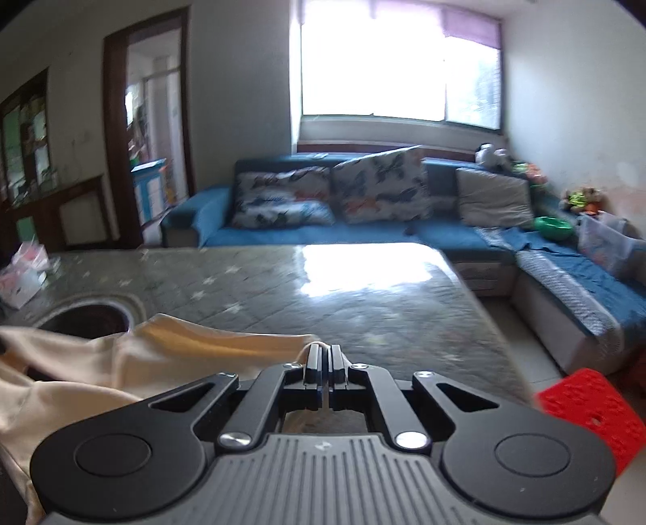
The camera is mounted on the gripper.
Which is nearer to the camera, would you say: the blue sofa at [282, 234] or the garment at [120, 363]?

the garment

Depth of the surface at [452, 148] from the viewer?

8.0 ft

Need the farther of the surface at [556, 142] and the surface at [126, 176] from the camera.

the surface at [126, 176]

Find the depth of the surface at [317, 122].

7.8 ft

Tell me if the surface at [431, 80] is farther away than the surface at [347, 236].

yes

